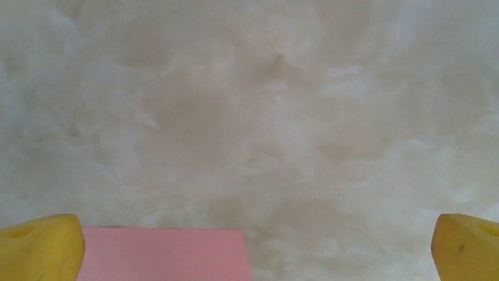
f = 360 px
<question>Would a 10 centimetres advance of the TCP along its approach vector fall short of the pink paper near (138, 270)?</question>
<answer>no</answer>
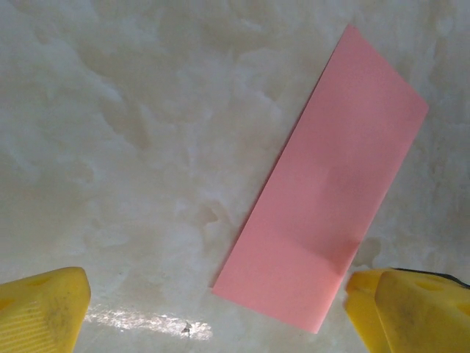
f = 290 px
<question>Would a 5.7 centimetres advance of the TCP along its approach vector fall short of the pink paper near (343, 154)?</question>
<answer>yes</answer>
